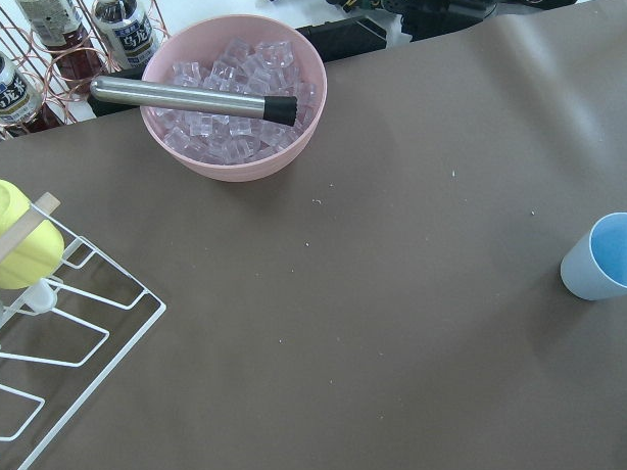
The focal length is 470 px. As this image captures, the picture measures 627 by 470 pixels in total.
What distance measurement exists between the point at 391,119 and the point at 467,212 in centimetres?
15.1

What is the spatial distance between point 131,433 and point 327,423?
0.634 feet

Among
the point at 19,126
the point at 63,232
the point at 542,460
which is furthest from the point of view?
the point at 19,126

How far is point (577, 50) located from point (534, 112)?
125 mm

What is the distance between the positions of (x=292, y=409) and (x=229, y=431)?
0.214ft

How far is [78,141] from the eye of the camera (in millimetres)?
590

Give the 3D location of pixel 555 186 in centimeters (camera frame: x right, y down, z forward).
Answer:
(28.6, -5.8, 56.4)

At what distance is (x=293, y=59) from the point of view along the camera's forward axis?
550 millimetres

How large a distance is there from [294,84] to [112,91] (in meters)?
0.199

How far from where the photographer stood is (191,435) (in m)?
0.466

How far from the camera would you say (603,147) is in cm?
58.2

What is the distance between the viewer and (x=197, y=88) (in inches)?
19.62

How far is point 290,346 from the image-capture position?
19.55 inches

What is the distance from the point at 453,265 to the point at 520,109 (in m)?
0.232

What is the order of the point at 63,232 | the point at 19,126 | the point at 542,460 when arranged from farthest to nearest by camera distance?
the point at 19,126 > the point at 63,232 > the point at 542,460

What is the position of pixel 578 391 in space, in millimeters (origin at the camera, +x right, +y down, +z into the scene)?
(267, 158, 478)

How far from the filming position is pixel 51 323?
1.663ft

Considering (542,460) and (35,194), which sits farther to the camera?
(35,194)

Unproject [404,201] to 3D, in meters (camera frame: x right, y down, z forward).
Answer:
(0.107, -0.039, 0.557)

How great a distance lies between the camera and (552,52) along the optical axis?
0.637 m

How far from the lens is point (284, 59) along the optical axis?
0.549 metres

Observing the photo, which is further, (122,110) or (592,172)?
(122,110)
